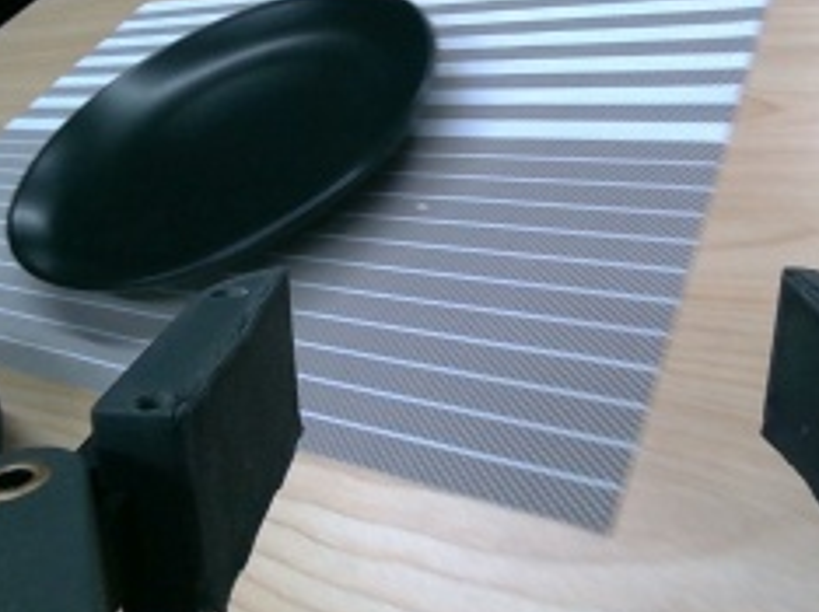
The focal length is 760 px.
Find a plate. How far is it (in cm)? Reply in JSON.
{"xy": [246, 124], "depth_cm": 37.8}
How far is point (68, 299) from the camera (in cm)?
33.3
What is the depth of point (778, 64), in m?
0.296
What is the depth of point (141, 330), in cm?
30.2
